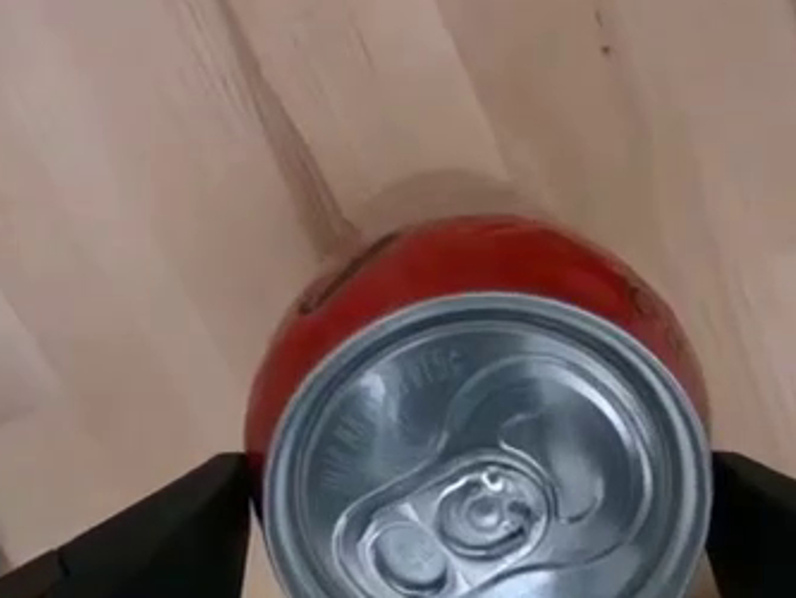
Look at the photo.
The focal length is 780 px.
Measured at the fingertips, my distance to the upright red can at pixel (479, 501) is 13 millimetres.
